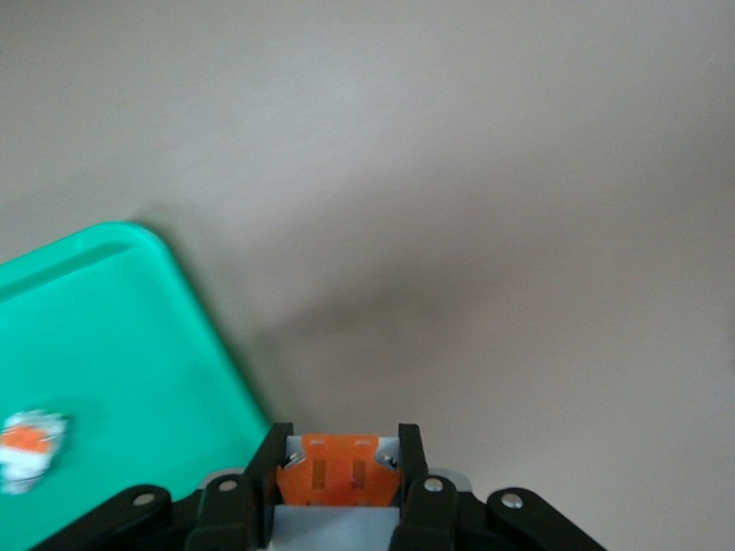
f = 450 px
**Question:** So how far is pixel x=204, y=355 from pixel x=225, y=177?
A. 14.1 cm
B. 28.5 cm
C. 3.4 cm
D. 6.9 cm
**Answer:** A

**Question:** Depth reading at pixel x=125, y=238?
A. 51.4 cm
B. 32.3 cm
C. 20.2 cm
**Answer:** B

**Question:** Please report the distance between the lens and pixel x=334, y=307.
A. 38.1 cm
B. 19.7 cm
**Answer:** A

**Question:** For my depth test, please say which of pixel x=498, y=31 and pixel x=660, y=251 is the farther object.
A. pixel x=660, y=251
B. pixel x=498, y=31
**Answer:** A

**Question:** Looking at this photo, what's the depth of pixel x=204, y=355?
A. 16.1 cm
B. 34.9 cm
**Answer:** B

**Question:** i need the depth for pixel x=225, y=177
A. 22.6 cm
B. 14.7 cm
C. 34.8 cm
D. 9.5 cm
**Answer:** C

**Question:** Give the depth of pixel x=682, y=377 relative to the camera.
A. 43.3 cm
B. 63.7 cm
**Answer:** A

